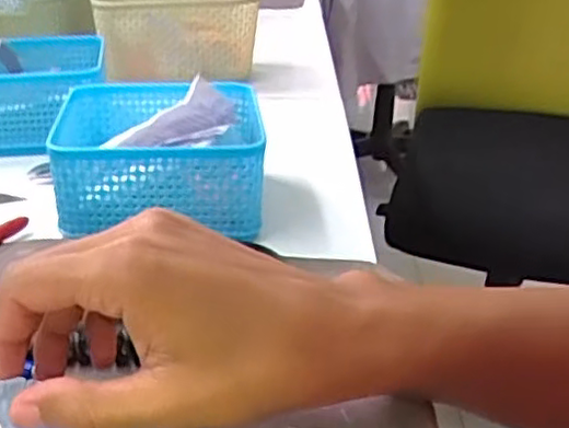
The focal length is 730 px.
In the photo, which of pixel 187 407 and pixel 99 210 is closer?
pixel 187 407

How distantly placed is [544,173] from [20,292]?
128.9cm

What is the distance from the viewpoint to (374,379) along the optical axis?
0.265 meters

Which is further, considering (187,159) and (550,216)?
(550,216)

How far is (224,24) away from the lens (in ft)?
2.344

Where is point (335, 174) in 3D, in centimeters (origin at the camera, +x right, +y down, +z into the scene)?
(3.4, -2.6, 53.5)

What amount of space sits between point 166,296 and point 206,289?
0.54 inches

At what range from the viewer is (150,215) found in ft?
0.844

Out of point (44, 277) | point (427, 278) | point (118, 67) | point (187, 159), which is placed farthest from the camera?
point (427, 278)

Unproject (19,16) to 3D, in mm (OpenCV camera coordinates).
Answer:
(-267, -197, 726)

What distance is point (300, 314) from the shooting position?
9.86 inches

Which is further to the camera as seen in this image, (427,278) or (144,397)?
(427,278)

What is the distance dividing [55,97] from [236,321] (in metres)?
0.373

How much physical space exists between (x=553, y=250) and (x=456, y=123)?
0.377 metres

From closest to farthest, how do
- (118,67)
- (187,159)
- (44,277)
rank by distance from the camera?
(44,277) → (187,159) → (118,67)

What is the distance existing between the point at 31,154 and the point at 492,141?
107.2cm

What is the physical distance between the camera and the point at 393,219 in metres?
1.326

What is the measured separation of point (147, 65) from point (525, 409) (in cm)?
53.0

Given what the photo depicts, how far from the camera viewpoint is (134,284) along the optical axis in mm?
233

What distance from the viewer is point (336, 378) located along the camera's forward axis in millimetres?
255

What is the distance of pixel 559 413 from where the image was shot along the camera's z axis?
337mm

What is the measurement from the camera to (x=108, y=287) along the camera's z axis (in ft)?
0.763

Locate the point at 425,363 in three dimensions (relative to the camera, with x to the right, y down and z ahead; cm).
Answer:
(5.2, 5.7, 27.8)
